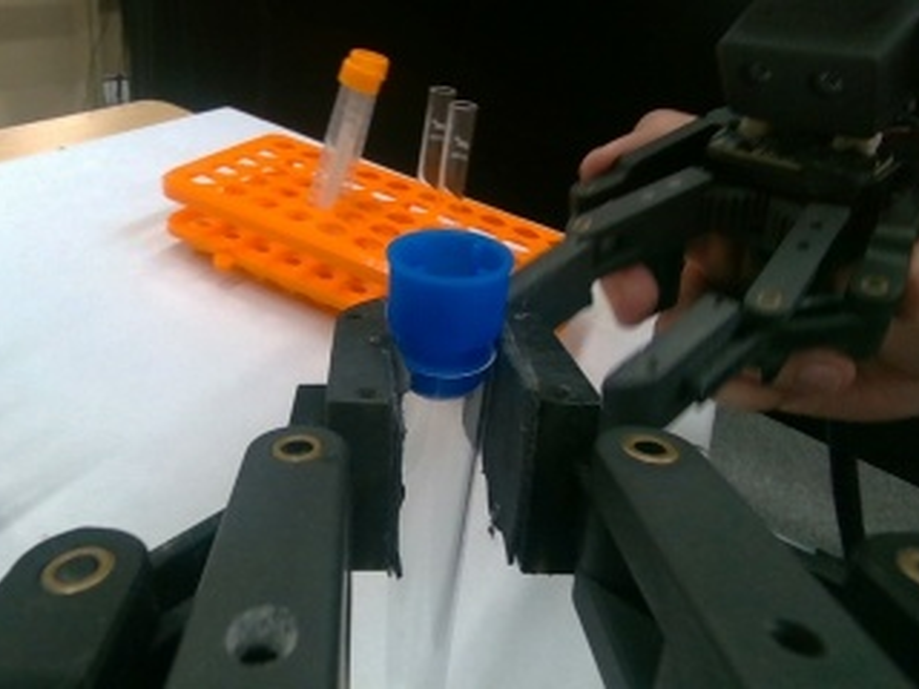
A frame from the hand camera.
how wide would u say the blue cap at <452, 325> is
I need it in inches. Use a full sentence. The real-world width of the blue cap at <452, 325> is close to 0.7 inches.
